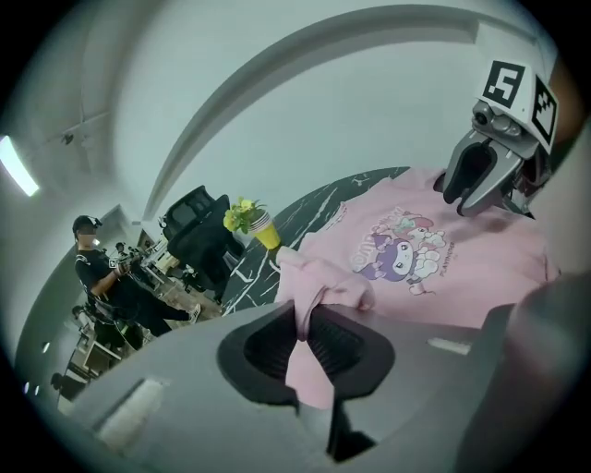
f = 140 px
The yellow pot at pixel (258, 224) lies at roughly 35.1 cm from the camera.
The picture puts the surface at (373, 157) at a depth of 72.2 cm.
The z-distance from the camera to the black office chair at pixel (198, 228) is 69.4 cm.
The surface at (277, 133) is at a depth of 77.5 cm.
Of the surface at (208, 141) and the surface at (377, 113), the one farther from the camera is the surface at (208, 141).
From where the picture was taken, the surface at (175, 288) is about 212.1 cm away.
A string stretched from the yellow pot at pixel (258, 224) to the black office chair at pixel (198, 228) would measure 57.8 cm.
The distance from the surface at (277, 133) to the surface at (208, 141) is 61.6 cm.
